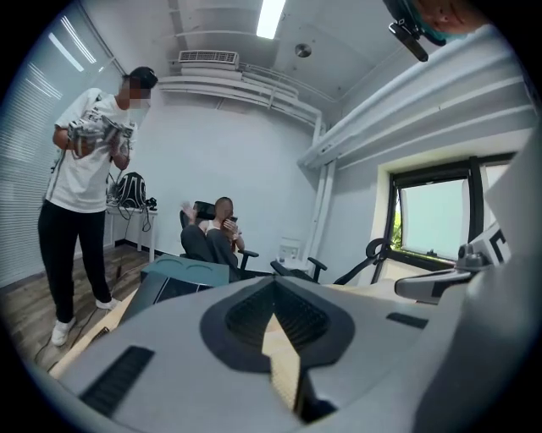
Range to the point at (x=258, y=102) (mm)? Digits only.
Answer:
1546
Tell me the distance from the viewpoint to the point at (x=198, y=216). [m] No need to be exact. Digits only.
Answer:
1.18
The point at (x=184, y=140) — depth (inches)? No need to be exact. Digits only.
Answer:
60
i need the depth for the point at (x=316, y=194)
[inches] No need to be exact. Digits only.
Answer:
81
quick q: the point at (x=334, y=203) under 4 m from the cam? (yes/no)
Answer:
yes
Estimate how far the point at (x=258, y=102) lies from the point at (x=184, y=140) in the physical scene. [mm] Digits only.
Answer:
1259
